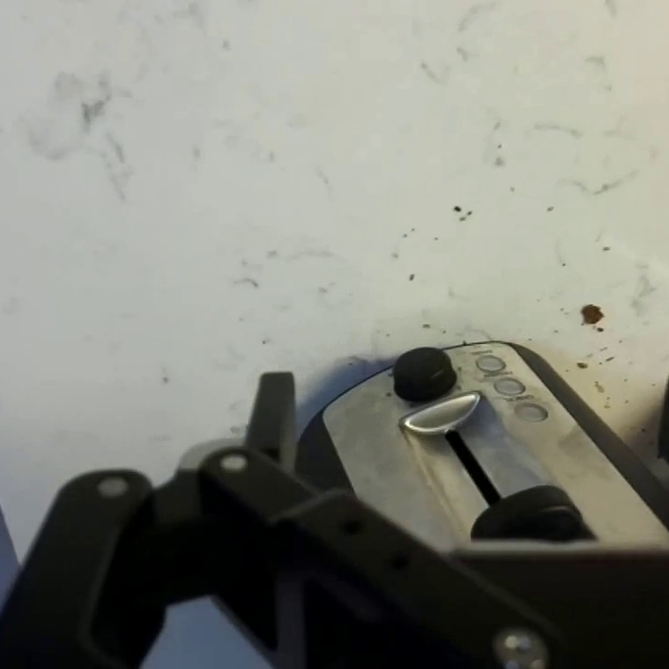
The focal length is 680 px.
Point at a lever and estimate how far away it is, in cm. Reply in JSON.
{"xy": [533, 514], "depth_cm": 21.5}
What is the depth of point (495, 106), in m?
0.31
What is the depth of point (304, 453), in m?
0.33
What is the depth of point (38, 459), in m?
0.33
